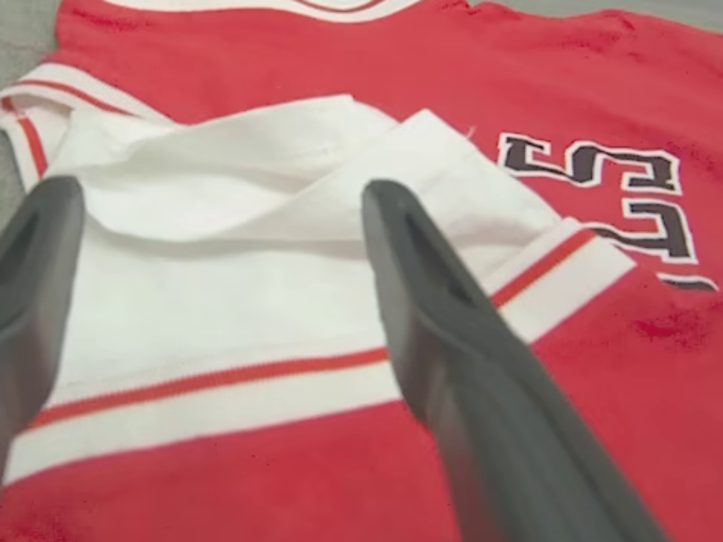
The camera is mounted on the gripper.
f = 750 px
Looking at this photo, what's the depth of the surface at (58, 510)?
It's 13.6 centimetres away.

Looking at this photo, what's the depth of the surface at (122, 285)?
It's 16.7 centimetres away.

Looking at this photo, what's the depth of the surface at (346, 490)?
It's 15.6 centimetres away.

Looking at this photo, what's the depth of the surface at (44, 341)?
It's 8.1 centimetres away.

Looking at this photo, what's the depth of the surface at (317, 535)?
It's 14.9 centimetres away.

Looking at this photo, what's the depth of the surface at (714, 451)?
It's 20.0 centimetres away.

